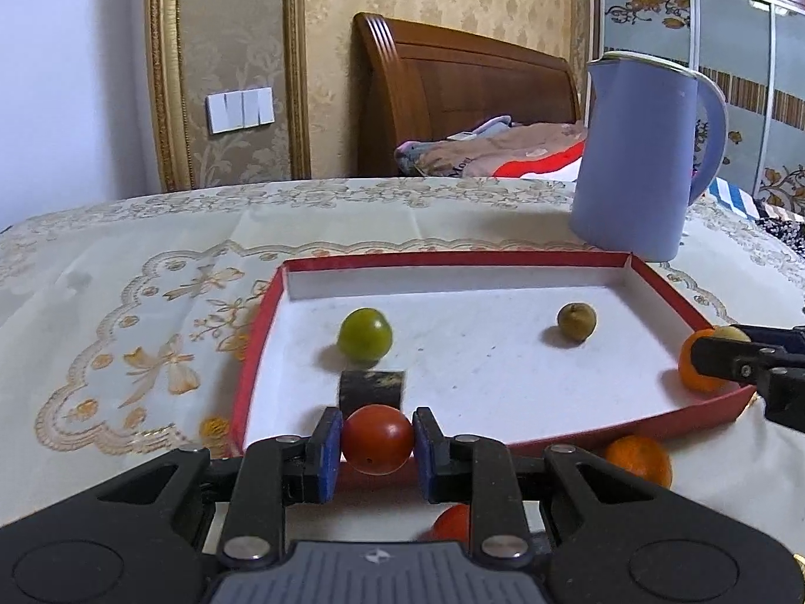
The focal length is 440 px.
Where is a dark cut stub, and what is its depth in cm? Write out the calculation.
Position in the image: (372, 387)
Opposite edges: (337, 394), (402, 394)
Apparent span = 402 - 337 = 65 px
Real span: about 3.3 cm
Depth = focal length * real span / apparent span = 440 * 3.3 / 65 = 22.3 cm
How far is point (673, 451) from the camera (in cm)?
21.1
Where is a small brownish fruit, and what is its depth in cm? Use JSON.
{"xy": [576, 321], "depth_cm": 29.4}
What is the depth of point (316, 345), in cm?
30.4
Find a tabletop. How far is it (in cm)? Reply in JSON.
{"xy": [58, 298], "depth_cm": 36.1}
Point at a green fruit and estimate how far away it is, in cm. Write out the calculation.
Position in the image: (365, 334)
Opposite edges: (341, 354), (388, 321)
Apparent span = sqrt((388 - 341)^2 + (354 - 321)^2) = 57 px
Real span: about 3.6 cm
Depth = focal length * real span / apparent span = 440 * 3.6 / 57 = 27.8 cm
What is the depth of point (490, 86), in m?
1.567
